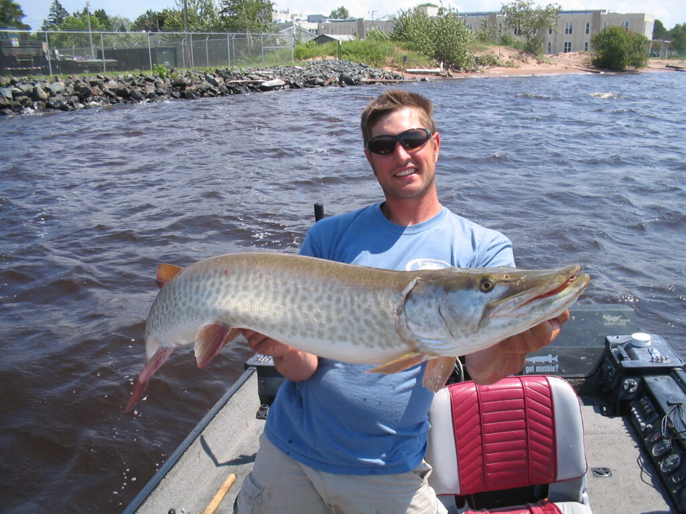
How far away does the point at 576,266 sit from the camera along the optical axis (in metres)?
1.80

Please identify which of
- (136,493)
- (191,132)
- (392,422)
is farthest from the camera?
(191,132)

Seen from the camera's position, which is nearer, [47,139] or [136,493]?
[136,493]

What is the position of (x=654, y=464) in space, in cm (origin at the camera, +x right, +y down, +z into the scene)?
(210, 140, 371)

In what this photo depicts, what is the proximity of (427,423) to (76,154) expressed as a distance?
15.6 metres

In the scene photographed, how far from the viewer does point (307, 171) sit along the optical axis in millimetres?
13930

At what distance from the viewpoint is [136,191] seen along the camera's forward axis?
12.2m

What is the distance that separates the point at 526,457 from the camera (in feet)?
9.69

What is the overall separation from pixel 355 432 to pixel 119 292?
6218 millimetres

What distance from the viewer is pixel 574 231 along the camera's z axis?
9789 millimetres

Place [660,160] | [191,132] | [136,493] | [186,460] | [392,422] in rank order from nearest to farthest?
[392,422] < [186,460] < [136,493] < [660,160] < [191,132]

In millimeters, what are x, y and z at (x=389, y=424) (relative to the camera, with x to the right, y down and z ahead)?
(197, 709, 2332)

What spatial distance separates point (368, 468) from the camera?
2291 mm

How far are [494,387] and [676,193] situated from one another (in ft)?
37.1

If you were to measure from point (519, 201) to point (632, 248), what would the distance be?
2.76 m

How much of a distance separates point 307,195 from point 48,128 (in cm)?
1231

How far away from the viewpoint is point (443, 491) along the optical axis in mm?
2904

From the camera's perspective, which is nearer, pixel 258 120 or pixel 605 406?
pixel 605 406

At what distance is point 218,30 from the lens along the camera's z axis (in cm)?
5031

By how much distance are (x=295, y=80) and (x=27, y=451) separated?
1322 inches

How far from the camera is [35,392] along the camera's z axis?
5633mm

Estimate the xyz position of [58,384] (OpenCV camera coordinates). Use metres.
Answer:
(-2.97, 1.33, 5.76)

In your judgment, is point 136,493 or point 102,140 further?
point 102,140
